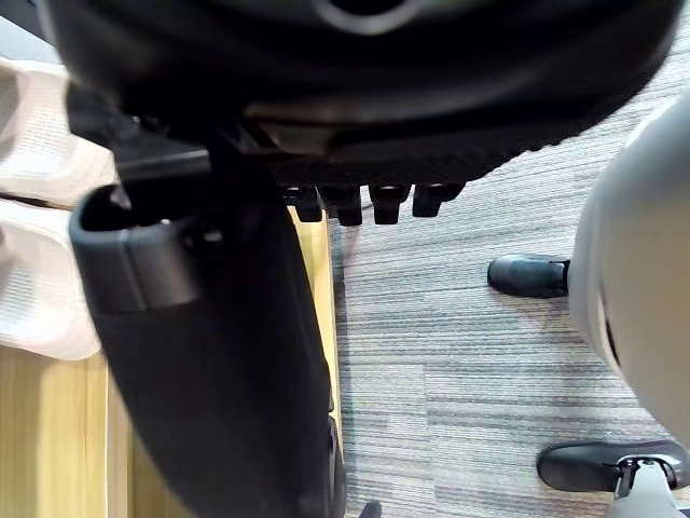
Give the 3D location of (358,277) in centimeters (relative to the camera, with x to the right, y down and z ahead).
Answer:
(1.1, 2.6, 62.9)

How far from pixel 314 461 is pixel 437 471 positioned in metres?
0.581

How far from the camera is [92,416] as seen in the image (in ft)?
0.659

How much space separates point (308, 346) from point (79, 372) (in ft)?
0.747

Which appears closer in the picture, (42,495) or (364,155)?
(364,155)

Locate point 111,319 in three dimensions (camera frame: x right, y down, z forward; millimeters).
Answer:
(-34, 8, 45)

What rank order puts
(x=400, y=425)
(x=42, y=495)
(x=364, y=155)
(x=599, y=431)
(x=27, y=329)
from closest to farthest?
(x=364, y=155), (x=27, y=329), (x=42, y=495), (x=599, y=431), (x=400, y=425)

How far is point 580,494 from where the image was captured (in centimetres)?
47.0

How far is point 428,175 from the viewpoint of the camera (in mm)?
70

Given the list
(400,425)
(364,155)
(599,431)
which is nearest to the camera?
(364,155)

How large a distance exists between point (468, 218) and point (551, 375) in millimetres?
280

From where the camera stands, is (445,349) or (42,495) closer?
(42,495)

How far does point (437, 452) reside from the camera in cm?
54.4

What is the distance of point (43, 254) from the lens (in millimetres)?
187

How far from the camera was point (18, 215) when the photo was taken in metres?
0.193

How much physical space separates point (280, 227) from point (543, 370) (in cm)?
56.9

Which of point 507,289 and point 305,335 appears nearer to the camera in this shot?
point 305,335

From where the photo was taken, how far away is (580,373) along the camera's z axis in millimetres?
487

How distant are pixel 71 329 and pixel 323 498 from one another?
17.1 cm

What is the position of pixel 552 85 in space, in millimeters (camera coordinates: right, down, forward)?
(28, -25, 46)

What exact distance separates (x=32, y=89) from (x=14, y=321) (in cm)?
15.5

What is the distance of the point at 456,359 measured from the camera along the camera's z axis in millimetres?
550

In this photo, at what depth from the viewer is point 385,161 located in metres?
0.062
